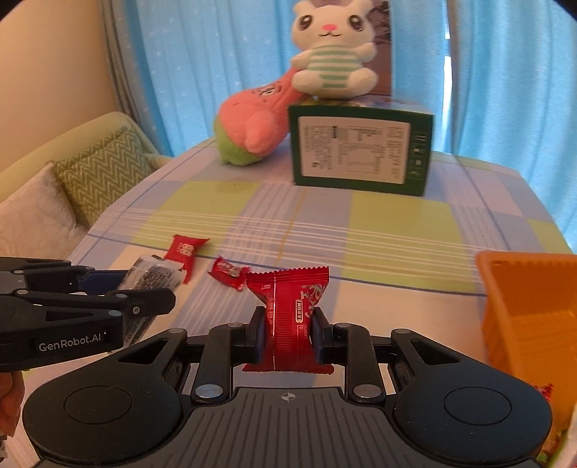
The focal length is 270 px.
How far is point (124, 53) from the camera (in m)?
0.875
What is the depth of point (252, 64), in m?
0.653
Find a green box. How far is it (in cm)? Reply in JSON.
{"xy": [360, 150], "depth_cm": 34.6}
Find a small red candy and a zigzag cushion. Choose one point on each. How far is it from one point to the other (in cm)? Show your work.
Small red candy: at (226, 272), depth ≈ 26.6 cm
Zigzag cushion: at (104, 168), depth ≈ 87.3 cm
Difference in the image plane ≈ 75.4 cm
Depth difference = 87.3 - 26.6 = 60.7 cm
Straight-line distance = √(difference in the image plane² + depth difference²) = √(75.4² + 60.7²) = 96.8 cm
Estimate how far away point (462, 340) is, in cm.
19.3
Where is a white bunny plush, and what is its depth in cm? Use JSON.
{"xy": [332, 54], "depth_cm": 29.4}
